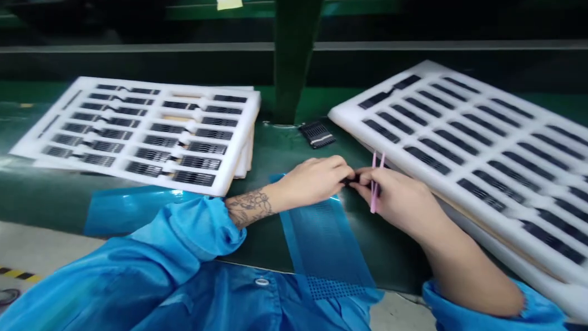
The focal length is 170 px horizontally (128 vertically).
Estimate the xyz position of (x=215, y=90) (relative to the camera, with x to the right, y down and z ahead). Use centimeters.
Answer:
(-14.8, -19.1, 30.1)

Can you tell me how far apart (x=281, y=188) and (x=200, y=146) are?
16.0 cm

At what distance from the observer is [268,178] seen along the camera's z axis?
34.2 centimetres

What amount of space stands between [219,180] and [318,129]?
23.2 cm

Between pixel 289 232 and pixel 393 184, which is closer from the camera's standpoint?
pixel 393 184

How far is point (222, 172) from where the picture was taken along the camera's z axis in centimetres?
25.1

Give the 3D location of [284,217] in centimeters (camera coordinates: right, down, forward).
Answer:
(-1.8, 12.2, 32.1)

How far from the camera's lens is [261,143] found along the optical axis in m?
0.365

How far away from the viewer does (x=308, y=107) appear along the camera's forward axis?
41.5 centimetres

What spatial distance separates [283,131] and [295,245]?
282 mm

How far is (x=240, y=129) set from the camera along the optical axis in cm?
27.8

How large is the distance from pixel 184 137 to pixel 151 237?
7.80 inches

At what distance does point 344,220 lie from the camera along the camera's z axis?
0.332 metres

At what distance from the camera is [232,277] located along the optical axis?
26.2 centimetres

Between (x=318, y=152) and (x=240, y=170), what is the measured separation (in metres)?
0.168

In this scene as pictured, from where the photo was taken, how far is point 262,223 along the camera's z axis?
0.326m

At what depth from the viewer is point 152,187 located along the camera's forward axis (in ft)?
1.022

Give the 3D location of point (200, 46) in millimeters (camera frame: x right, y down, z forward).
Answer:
(-314, -542, 506)

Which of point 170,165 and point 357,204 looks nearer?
point 170,165

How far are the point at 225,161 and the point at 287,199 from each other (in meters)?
0.119
